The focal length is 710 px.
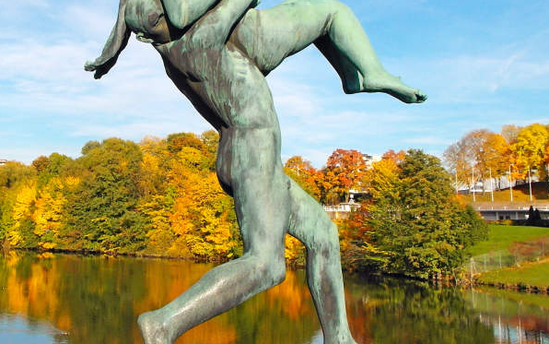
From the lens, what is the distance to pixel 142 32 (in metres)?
4.04

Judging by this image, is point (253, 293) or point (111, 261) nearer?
point (253, 293)

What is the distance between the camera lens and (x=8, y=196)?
215 ft

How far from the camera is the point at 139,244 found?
5267 centimetres

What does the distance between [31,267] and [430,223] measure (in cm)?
2386

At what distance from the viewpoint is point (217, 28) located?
12.9ft

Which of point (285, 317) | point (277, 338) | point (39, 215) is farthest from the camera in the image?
point (39, 215)

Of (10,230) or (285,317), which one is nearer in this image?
(285,317)

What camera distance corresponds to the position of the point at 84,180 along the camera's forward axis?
56.2m

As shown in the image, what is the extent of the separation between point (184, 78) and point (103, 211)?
51660 millimetres

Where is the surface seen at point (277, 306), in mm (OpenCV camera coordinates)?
(53, 5375, 29548)

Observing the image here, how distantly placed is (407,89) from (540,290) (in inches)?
1301

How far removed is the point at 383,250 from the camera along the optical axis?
131 feet

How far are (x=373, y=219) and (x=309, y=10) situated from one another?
36239mm

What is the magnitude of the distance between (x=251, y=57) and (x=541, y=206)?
7523 cm

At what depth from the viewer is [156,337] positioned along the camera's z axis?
11.6 ft

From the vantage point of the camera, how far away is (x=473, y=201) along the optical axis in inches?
3117

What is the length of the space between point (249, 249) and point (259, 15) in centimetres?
135

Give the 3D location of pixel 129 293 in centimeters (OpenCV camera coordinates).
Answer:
(-635, 532, 3109)

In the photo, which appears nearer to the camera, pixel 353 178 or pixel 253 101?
pixel 253 101

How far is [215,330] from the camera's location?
23.5 metres

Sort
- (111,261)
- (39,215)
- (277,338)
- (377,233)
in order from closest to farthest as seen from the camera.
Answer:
(277,338) < (377,233) < (111,261) < (39,215)

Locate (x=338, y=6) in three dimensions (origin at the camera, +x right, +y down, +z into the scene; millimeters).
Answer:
(388, -1009, 4374)
